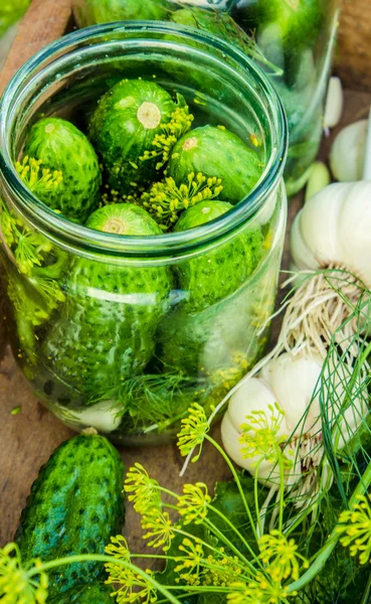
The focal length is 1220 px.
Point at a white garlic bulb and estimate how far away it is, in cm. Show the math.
Location: (296, 417)
Opposite edges: (235, 461), (348, 370)
Apparent span = √((348 - 235)² + (461 - 370)²) = 145 px
True span ≈ 5.6 cm
Distance from the camera = focal length × true span / apparent span = 1220 × 5.6 / 145 = 47.1 cm
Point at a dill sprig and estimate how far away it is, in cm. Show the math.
Location: (179, 196)
Opposite edges: (145, 208), (220, 180)
Apparent span = √((220 - 145)² + (208 - 180)²) = 80 px
True span ≈ 2.9 cm
Distance from the camera = focal length × true span / apparent span = 1220 × 2.9 / 80 = 44.2 cm
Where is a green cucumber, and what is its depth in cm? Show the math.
Location: (106, 314)
Opposite edges: (77, 403), (140, 207)
Apparent span = √((140 - 77)² + (403 - 207)²) = 206 px
True span ≈ 7.1 cm
Distance from the camera = focal length × true span / apparent span = 1220 × 7.1 / 206 = 42.0 cm
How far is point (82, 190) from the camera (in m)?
0.438
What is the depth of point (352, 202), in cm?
49.3
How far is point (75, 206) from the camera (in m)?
0.441
